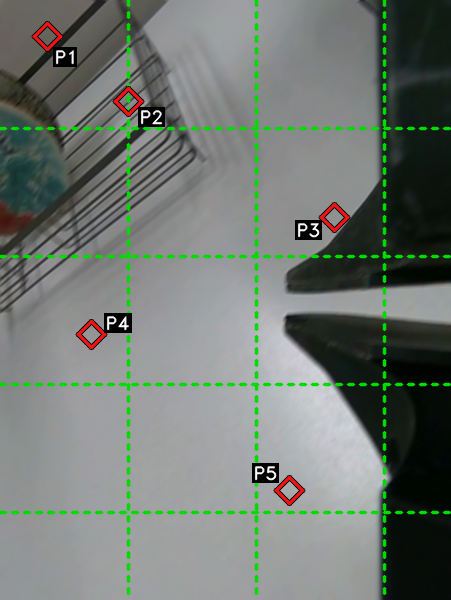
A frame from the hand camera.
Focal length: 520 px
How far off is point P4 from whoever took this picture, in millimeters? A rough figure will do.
619
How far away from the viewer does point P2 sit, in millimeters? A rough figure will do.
722
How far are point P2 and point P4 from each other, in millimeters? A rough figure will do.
339
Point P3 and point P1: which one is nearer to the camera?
point P3
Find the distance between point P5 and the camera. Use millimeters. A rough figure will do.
423
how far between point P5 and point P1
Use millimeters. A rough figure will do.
738
